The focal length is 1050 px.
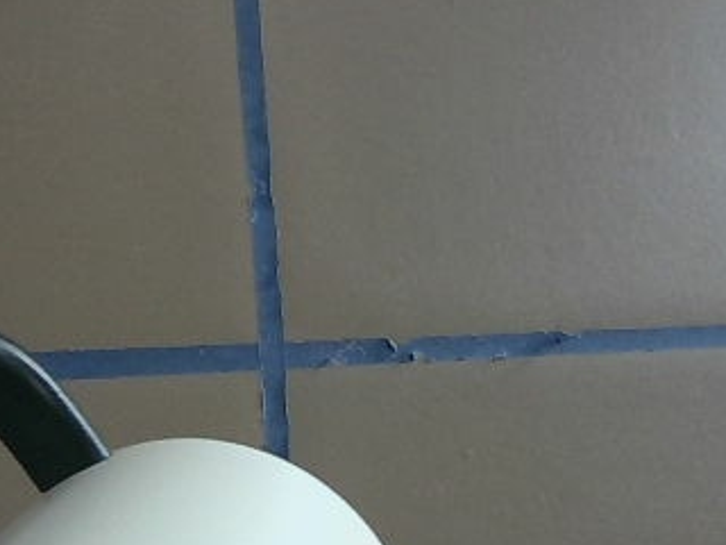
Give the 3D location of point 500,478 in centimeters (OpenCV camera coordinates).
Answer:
(5.4, 8.1, 41.4)

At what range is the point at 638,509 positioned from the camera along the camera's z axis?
1.457 feet

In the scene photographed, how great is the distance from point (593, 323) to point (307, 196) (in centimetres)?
13.8

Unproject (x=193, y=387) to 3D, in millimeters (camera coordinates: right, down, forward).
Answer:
(-58, 40, 360)

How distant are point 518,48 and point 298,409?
178 millimetres

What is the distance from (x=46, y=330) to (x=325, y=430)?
0.350ft

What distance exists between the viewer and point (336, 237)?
393 millimetres

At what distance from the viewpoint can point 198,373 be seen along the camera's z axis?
1.189 ft

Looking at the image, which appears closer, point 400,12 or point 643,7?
point 400,12

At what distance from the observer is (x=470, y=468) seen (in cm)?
40.9

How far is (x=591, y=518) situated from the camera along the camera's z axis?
432 mm

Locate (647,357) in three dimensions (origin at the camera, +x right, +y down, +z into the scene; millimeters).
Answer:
(121, 37, 456)

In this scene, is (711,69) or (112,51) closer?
(112,51)

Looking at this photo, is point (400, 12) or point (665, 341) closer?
point (400, 12)

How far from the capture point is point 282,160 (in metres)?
0.386

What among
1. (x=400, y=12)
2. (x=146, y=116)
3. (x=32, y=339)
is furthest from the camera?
(x=400, y=12)

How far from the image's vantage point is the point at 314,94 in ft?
1.298

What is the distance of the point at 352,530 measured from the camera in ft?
0.595

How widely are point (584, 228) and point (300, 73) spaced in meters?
0.139

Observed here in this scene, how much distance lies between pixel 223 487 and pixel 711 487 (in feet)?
1.141

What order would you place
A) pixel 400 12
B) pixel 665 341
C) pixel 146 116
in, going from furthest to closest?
pixel 665 341 → pixel 400 12 → pixel 146 116

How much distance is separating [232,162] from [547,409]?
0.163m

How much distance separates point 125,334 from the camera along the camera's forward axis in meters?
0.351
